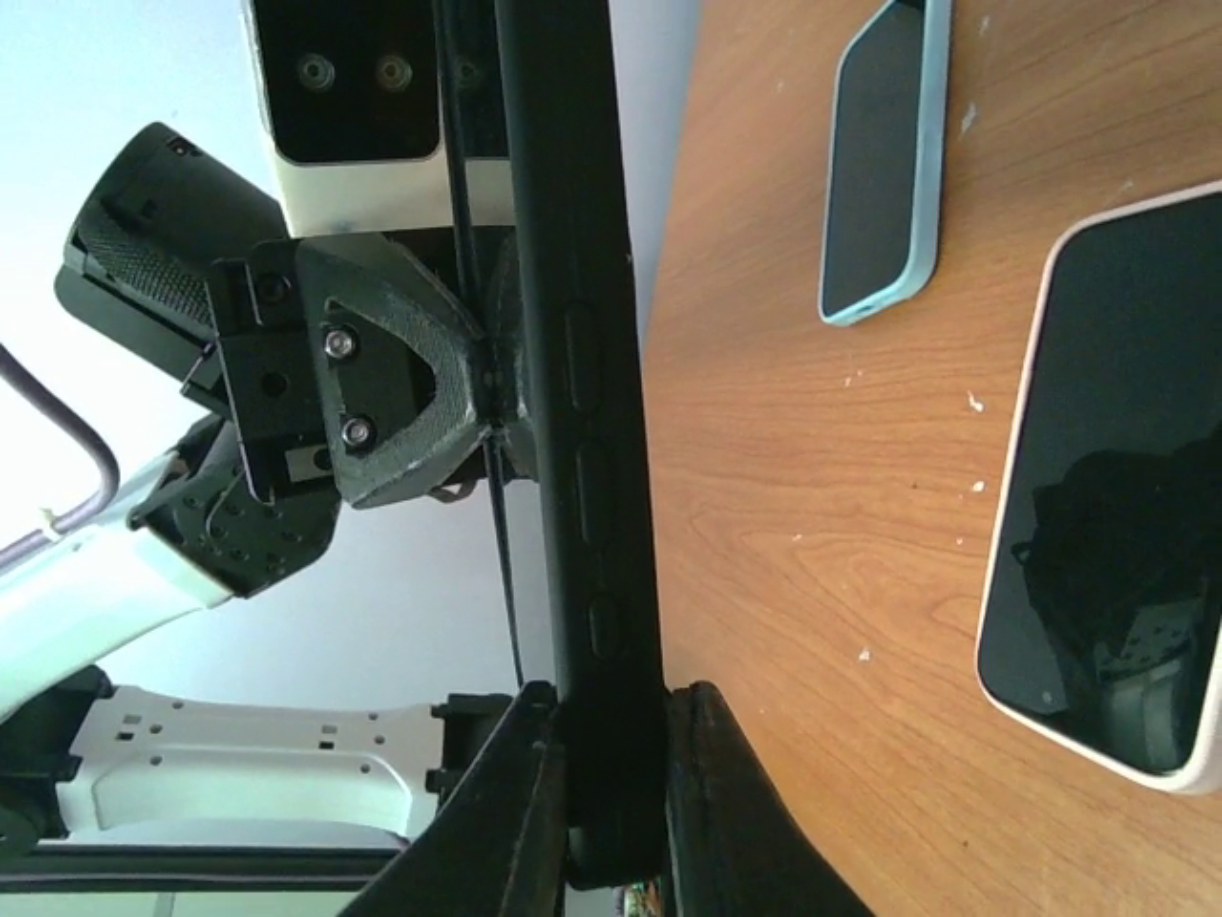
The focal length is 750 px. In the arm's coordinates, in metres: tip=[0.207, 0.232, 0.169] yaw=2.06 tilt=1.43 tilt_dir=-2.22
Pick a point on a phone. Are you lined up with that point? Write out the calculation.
Phone: at (888, 109)
Spot straight below the gripper: right of the image
Error right in the image ≈ -0.042 m
Error up in the image ≈ 0.294 m
Image right, in the arm's axes = (cos(yaw), sin(yaw)) = (cos(2.06), sin(2.06)) = (-0.470, 0.883)
Image up, in the arm's axes = (-sin(yaw), cos(yaw)) = (-0.883, -0.470)
Move = error right * image right + error up * image up = -0.042 * (-0.470, 0.883) + 0.294 * (-0.883, -0.470) = (-0.240, -0.175) m
New position = tip + move = (0.207, 0.232) + (-0.240, -0.175) = (-0.033, 0.057) m
Length of the move = sqrt((-0.240)^2 + (-0.175)^2) = 0.297 m
Lined up (within 0.02 m)? 0.297 >= 0.02, so no
